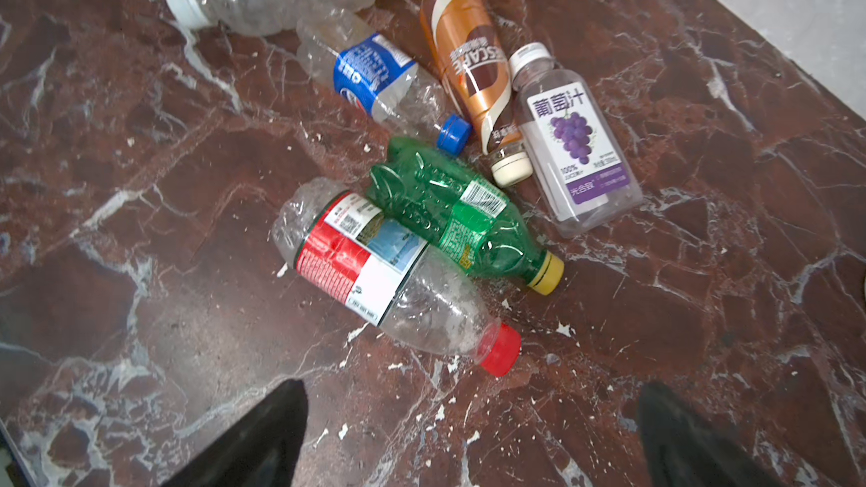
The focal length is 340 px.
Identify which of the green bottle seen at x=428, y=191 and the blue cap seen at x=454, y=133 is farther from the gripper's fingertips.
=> the blue cap
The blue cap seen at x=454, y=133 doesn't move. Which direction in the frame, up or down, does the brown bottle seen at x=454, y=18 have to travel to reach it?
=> down
